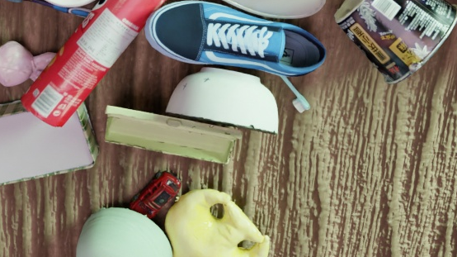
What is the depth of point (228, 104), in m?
0.990
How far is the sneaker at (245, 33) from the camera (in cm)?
98.0
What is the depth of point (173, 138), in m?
1.040
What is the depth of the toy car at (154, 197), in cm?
113.6
